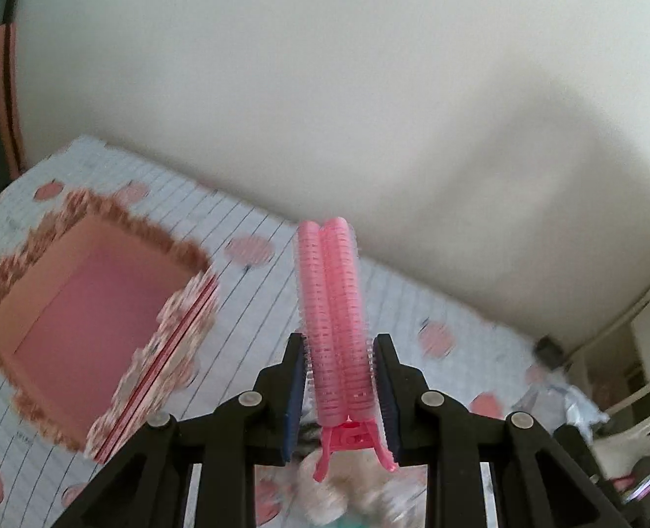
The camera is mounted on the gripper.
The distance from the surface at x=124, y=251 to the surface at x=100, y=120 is 22.5 inches.
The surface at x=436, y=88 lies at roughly 14.3 inches from the camera.
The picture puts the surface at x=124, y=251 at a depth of 14.4 inches.
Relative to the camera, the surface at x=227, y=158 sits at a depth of 22.0 inches.
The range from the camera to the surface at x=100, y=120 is 23.9 inches.
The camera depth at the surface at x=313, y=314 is 4.8 inches.
